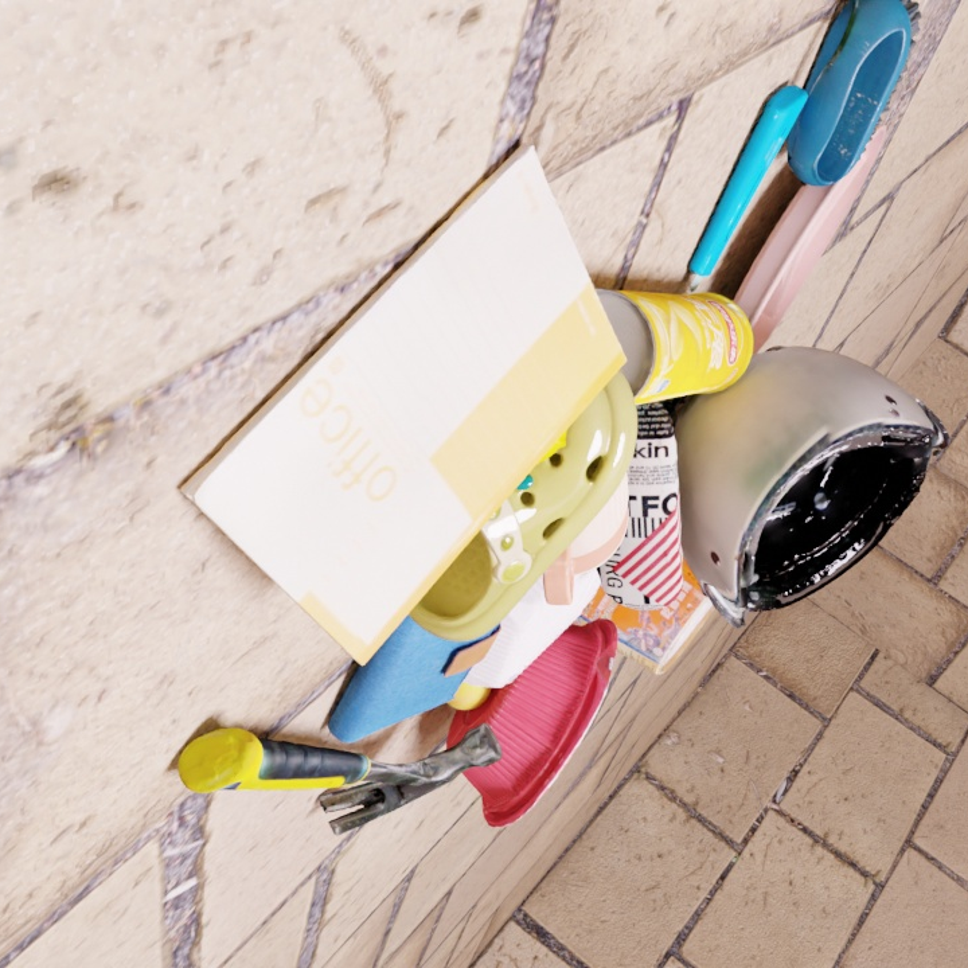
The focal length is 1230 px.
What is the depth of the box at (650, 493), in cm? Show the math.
Edge pixels: (638, 405), (649, 610)
Physical size ≈ 14.6 cm
Apparent size = √((649 − 638)² + (610 − 405)²) = 205 px
Distance = focal length × physical size / apparent size = 1230 × 14.6 / 205 = 87.6 cm
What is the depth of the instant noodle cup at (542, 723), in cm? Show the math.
Edge pixels: (448, 746), (612, 622)
Physical size ≈ 16.7 cm
Apparent size = √((612 − 448)² + (746 − 622)²) = 206 px
Distance = focal length × physical size / apparent size = 1230 × 16.7 / 206 = 99.7 cm
